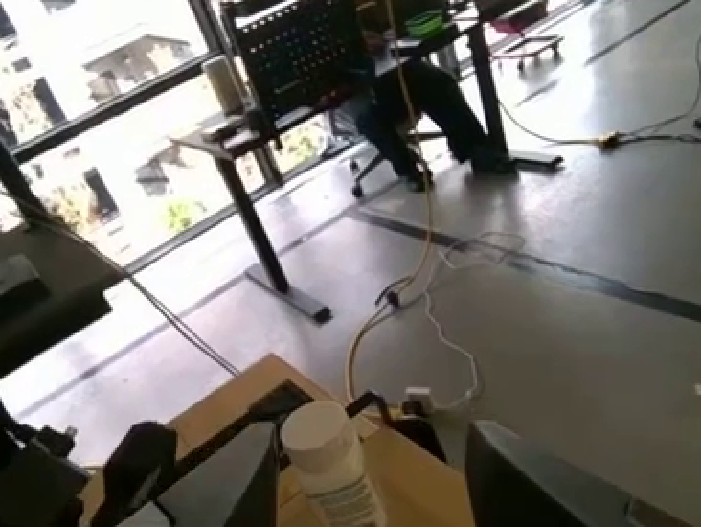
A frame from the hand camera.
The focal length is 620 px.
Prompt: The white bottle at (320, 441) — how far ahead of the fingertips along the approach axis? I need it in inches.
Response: About 7.8in

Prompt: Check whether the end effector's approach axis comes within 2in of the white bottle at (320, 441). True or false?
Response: False

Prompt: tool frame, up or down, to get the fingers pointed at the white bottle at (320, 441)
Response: Down

